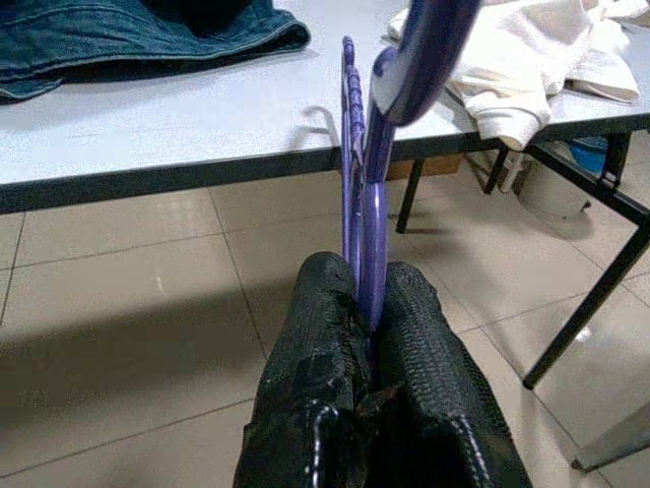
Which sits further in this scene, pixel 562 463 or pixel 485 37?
pixel 562 463

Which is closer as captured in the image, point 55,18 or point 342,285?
point 342,285

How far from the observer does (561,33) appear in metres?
0.34

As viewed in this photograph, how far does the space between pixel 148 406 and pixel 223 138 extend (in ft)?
2.52

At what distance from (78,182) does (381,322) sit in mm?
181

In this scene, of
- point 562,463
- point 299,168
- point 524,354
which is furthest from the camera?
point 524,354

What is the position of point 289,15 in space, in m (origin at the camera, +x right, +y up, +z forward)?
(-0.028, 0.194, 0.354)

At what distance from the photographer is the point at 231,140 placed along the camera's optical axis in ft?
0.76

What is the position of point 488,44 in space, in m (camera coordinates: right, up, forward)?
(0.133, 0.156, 0.324)

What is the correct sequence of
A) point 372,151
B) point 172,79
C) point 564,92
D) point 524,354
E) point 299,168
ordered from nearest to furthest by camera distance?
1. point 372,151
2. point 299,168
3. point 172,79
4. point 564,92
5. point 524,354

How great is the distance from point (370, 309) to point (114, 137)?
20.5cm

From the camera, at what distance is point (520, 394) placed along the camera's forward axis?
3.047 ft

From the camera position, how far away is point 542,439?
0.86m

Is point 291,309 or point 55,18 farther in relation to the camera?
point 55,18

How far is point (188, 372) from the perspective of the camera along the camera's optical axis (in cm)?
87.4

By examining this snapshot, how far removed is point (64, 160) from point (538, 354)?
43.37 inches

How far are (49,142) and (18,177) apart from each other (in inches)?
1.25

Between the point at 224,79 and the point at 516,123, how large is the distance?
7.94 inches

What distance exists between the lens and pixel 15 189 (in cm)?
18.6

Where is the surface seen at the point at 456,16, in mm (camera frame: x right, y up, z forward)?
(14, 24, 43)

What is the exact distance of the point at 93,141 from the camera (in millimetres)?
217

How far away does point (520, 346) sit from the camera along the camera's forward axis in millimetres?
1029

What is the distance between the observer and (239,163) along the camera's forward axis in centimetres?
22.1
